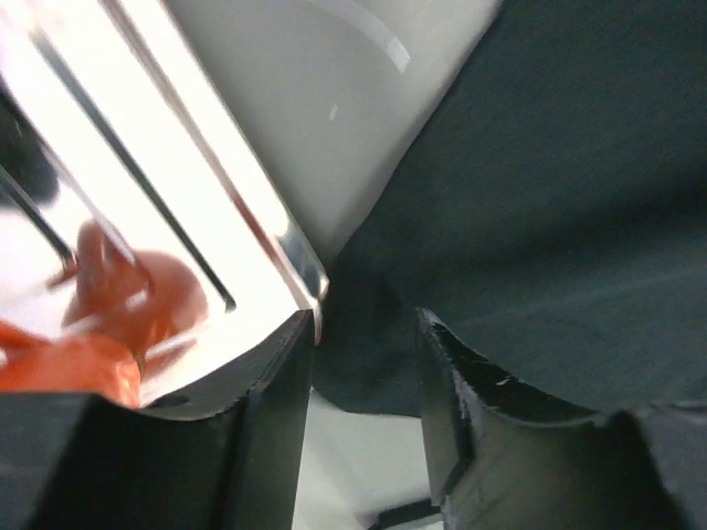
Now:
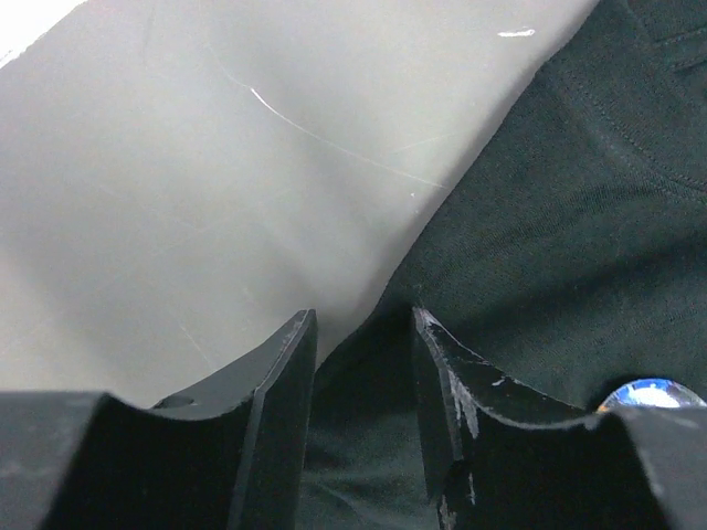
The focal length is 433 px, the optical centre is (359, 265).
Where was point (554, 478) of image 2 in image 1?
on the gripper
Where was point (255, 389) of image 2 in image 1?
on the gripper
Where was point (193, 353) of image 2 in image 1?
out of view
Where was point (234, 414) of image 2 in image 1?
on the gripper
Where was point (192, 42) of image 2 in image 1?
out of view
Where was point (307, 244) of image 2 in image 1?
out of view
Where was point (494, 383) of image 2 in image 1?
on the gripper
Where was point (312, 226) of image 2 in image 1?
out of view
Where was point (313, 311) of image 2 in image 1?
moved
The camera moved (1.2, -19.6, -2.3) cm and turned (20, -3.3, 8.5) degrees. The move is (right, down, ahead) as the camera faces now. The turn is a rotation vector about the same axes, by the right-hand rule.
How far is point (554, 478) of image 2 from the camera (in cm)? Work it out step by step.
Match in image 1: it moves with the camera, so can't triangulate
Estimated depth ≈ 4.3 cm
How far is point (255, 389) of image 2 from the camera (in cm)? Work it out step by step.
Match in image 1: it moves with the camera, so can't triangulate
Estimated depth ≈ 8.1 cm
